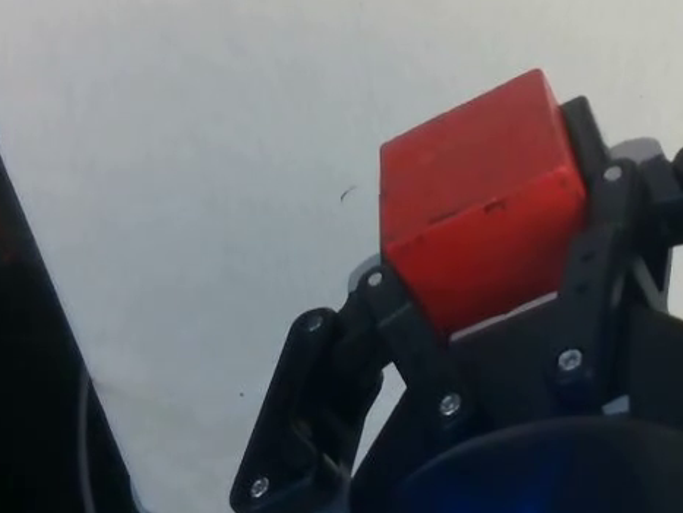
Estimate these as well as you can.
Next: depth of the point at (75,231) minus depth of the point at (495,72).
A: 6.6 centimetres
B: 11.5 centimetres
B: 11.5 centimetres
What distance separates the point at (360,165) from the point at (495,72)?
A: 10.8 centimetres
B: 2.7 centimetres
C: 5.4 centimetres
A: 10.8 centimetres
Depth to the point at (560,9), please.
A: 26.1 centimetres
B: 103.8 centimetres
C: 52.0 centimetres
C: 52.0 centimetres
Give the depth of the point at (190,22) relative to the camera.
A: 13.3 centimetres
B: 6.5 centimetres
C: 55.9 centimetres
D: 27.3 centimetres
C: 55.9 centimetres
30 centimetres: is the point at (306,228) farther than that from the camera?
A: Yes
B: No
A: Yes
